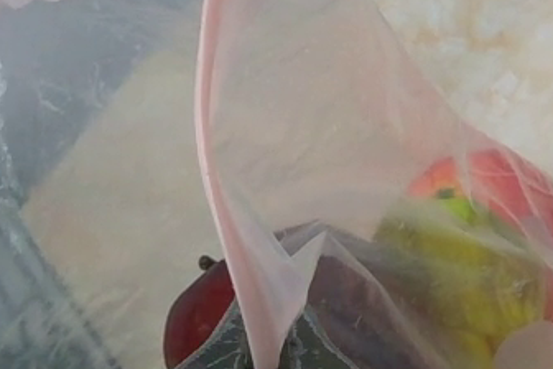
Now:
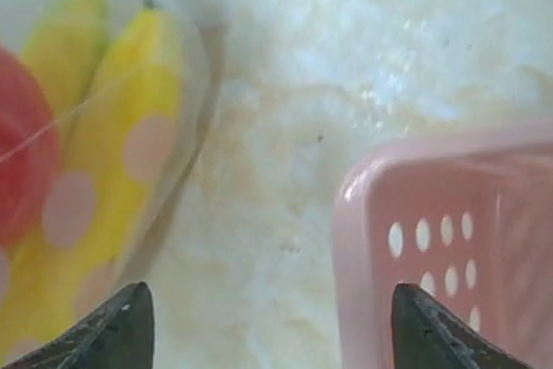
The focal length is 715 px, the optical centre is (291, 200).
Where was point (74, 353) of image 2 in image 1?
on the gripper
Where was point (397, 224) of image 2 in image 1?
out of view
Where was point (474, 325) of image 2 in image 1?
out of view
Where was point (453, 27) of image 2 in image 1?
out of view
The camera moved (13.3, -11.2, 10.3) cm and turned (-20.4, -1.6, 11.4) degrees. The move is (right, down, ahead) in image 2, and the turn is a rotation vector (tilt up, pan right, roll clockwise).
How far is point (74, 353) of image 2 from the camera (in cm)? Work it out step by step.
In image 1: it moves with the camera, so can't triangulate
Depth ≈ 10.2 cm
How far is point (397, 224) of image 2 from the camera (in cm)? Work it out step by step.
In image 1: out of view, so can't triangulate
Depth ≈ 18.2 cm
